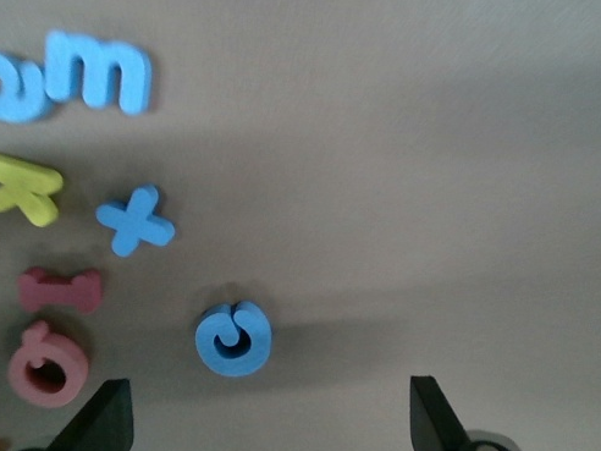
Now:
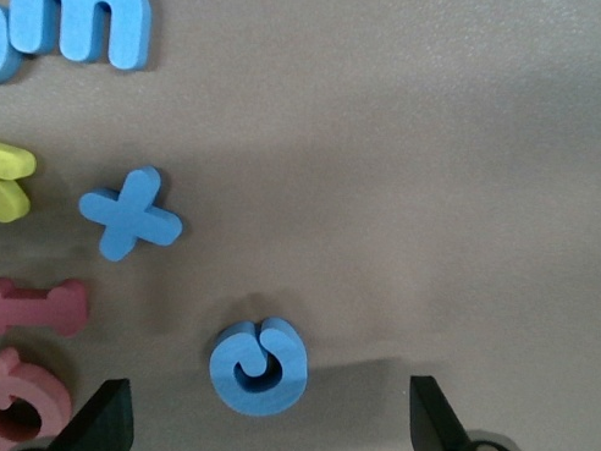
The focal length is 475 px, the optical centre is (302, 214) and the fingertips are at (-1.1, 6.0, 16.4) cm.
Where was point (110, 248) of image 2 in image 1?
[119, 247]
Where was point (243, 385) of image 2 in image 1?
[221, 353]
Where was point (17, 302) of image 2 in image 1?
[48, 286]
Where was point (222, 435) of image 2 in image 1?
[207, 391]
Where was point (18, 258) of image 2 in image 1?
[49, 252]
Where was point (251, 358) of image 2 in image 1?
[227, 332]
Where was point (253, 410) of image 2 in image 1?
[229, 371]
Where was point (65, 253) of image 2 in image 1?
[85, 249]
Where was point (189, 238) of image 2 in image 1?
[181, 240]
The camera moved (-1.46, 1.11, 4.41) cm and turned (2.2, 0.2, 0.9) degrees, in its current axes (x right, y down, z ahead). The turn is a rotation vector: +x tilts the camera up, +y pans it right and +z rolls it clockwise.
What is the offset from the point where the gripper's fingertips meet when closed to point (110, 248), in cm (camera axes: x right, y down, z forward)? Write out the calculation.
Same point in image 1: (119, 247)
Lens distortion: small
With the camera's turn undone = (119, 247) rotated by (-2.2, -0.2, -0.9) degrees = (117, 268)
Shift in y = 268 − 248 = 20 px
Pixels from centre = 268 − 214 = 54 px
Depth = (focal length × move down − pixels from centre × move ahead) ÷ shift = (475 × 1.11 − 54 × 4.41) ÷ 20 = (527.25 − 238.14) ÷ 20 = 289.11 ÷ 20 = 14.5 cm
Right of the camera = (x − centre x) × depth ÷ focal length = (110 − 302) × 14.5 ÷ 475 = -5.9 cm
Down from the camera = (y − centre y) × depth ÷ focal length = (248 − 214) × 14.5 ÷ 475 = 1.0 cm
From the fingertips = (right, down, depth) − fingertips = (-5.9, 1.0, 14.5) − (-1.1, 6.0, 16.4) = (-4.8, -5.0, -1.9) cm
If I closed now, would that point be between the fingertips? no
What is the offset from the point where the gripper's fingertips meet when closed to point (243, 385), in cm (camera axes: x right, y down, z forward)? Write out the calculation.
Same point in image 1: (221, 353)
Lens distortion: small
With the camera's turn undone = (221, 353) rotated by (-2.2, -0.2, -0.9) degrees = (221, 374)
Shift in x = 221 − 243 = -22 px
Pixels from centre = 221 − 302 = -81 px
Depth = (focal length × move right − pixels from centre × move ahead) ÷ shift = (475 × (-1.46) − (-81) × 4.41) ÷ (-22) = (-693.5 − (-357.21)) ÷ (-22) = -336.29 ÷ (-22) = 15.3 cm
Right of the camera = (x − centre x) × depth ÷ focal length = (243 − 302) × 15.3 ÷ 475 = -1.9 cm
Down from the camera = (y − centre y) × depth ÷ focal length = (385 − 214) × 15.3 ÷ 475 = 5.5 cm
From the fingertips = (right, down, depth) − fingertips = (-1.9, 5.5, 15.3) − (-1.1, 6.0, 16.4) = (-0.8, -0.5, -1.1) cm
If I closed now, would that point be between the fingertips? yes
